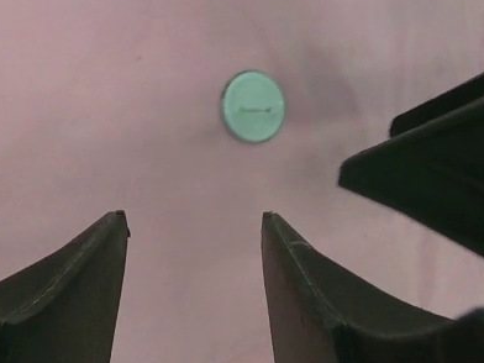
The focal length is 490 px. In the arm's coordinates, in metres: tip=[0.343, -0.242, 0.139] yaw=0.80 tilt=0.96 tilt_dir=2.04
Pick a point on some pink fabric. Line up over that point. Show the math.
Pink fabric: at (35, 27)
Where the gripper would land: (108, 203)
Error right in the picture: about -0.037 m
Error up in the picture: about 0.088 m
Picture right, in the arm's axes = (cos(yaw), sin(yaw)) = (cos(0.80), sin(0.80)) = (0.697, 0.717)
Picture up, in the arm's axes = (-sin(yaw), cos(yaw)) = (-0.717, 0.697)
Move = error right * picture right + error up * picture up = -0.037 * (0.697, 0.717) + 0.088 * (-0.717, 0.697) = (-0.089, 0.035) m
Target = tip + move = (0.343, -0.242) + (-0.089, 0.035) = (0.254, -0.207) m
Length of the move = sqrt((-0.089)^2 + 0.035^2) = 0.096 m
Lined up before moving (within 0.02 m)? 0.096 >= 0.02, so no
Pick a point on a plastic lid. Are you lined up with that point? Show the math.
Plastic lid: at (252, 99)
Where the gripper would land: (108, 203)
Error right in the picture: about 0.086 m
Error up in the picture: about 0.060 m
Picture right, in the arm's axes = (cos(yaw), sin(yaw)) = (cos(0.80), sin(0.80)) = (0.697, 0.717)
Picture up, in the arm's axes = (-sin(yaw), cos(yaw)) = (-0.717, 0.697)
Move = error right * picture right + error up * picture up = 0.086 * (0.697, 0.717) + 0.060 * (-0.717, 0.697) = (0.017, 0.103) m
Target = tip + move = (0.343, -0.242) + (0.017, 0.103) = (0.360, -0.139) m
Length of the move = sqrt(0.017^2 + 0.103^2) = 0.104 m
Lined up (within 0.02 m)? 0.104 >= 0.02, so no
